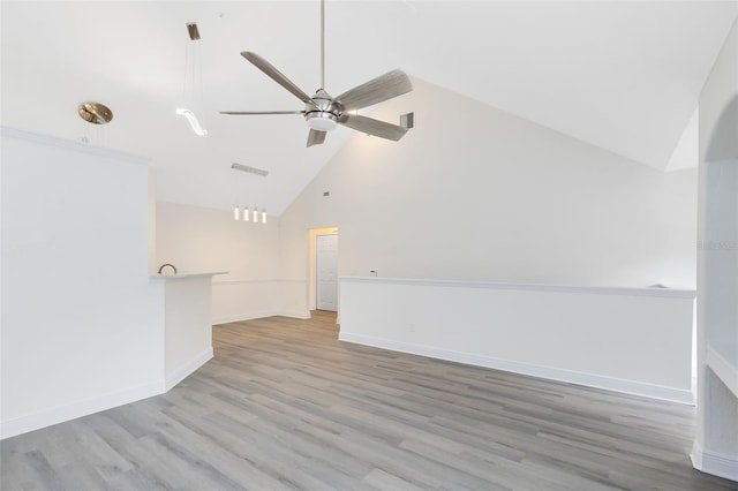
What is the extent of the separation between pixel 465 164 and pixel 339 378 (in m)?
3.83

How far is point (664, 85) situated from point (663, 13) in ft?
2.82

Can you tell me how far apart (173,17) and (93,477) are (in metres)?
3.90

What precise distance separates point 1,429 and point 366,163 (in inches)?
230

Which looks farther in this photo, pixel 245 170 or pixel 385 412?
pixel 245 170

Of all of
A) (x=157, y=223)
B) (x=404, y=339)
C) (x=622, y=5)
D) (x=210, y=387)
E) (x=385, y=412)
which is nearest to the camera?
(x=622, y=5)

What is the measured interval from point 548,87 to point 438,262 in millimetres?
3099

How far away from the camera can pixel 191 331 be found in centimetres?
399

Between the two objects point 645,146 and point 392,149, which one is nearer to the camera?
point 645,146

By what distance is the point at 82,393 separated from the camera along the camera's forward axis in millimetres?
2848

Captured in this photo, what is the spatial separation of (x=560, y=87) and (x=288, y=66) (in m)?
3.40

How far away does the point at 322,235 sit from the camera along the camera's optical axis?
920 centimetres

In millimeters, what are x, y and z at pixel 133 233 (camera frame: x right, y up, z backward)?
(-2320, 119, -3158)

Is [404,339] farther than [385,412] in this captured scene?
Yes

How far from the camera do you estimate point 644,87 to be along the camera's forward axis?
2.42m

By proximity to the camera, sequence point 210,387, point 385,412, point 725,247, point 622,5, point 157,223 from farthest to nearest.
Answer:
point 157,223
point 210,387
point 385,412
point 725,247
point 622,5

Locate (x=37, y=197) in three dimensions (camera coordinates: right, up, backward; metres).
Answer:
(-2.75, 0.40, -2.66)

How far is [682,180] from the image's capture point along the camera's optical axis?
3.83 meters

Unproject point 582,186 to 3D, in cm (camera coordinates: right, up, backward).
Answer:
(291, 81, -437)

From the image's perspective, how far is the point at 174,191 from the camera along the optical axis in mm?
5957

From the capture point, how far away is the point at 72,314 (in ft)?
9.21

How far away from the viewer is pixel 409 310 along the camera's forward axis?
15.8ft

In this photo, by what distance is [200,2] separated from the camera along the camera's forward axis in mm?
3098
